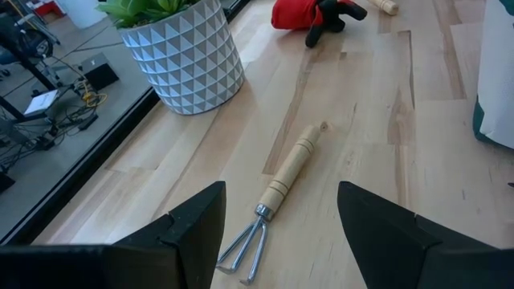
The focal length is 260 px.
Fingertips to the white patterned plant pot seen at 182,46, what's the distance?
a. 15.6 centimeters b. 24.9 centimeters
b

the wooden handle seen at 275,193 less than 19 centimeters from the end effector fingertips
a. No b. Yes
b

